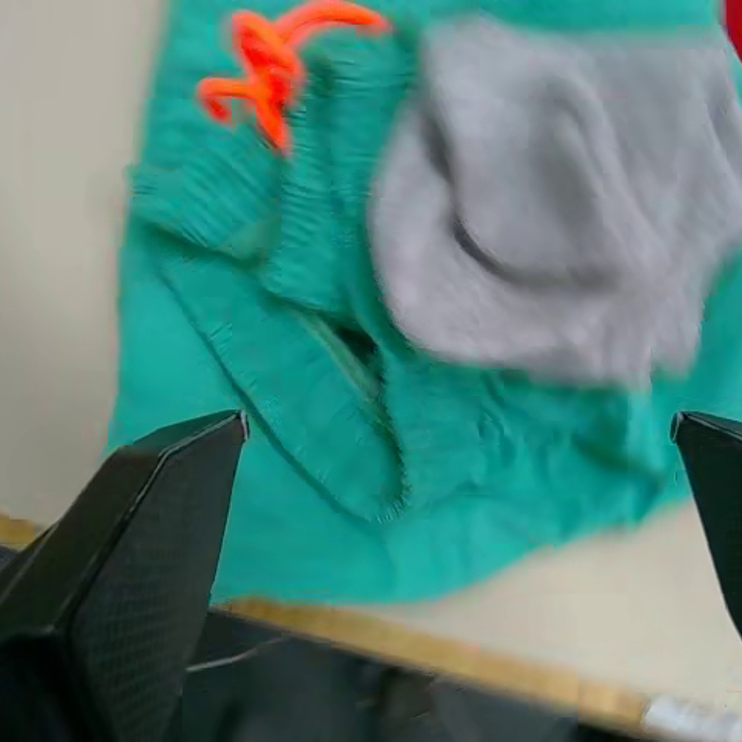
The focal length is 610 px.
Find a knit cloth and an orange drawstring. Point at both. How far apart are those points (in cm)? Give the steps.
Knit cloth: at (572, 184), depth ≈ 14.2 cm
Orange drawstring: at (266, 45), depth ≈ 14.3 cm
Difference in the image plane ≈ 8.0 cm
Depth difference = 14.3 - 14.2 = 0.1 cm
Total distance = √(difference in the image plane² + depth difference²) = √(8.0² + 0.1²) = 8.0 cm
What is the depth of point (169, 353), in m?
0.175
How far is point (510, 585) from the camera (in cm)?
19.6
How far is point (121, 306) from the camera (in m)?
0.181
